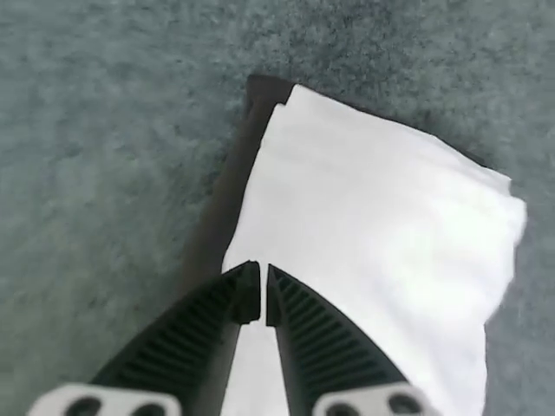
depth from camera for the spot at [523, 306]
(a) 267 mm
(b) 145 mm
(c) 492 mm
(a) 267 mm
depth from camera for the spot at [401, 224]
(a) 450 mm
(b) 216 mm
(b) 216 mm
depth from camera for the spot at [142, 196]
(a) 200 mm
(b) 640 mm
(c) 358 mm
(a) 200 mm
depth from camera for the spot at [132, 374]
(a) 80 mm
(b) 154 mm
(a) 80 mm
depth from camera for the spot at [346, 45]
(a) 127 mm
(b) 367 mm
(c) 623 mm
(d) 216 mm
(d) 216 mm
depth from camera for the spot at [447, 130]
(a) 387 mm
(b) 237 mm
(b) 237 mm
